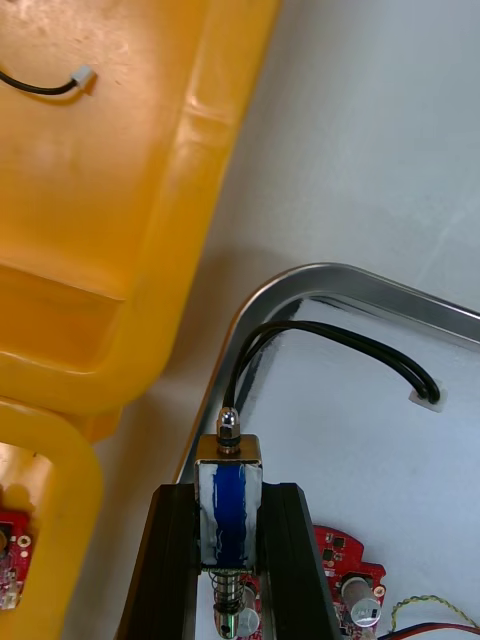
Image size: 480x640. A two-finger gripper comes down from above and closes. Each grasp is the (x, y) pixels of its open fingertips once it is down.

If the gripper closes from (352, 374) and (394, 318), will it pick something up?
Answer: Yes

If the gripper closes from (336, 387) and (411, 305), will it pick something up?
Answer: Yes

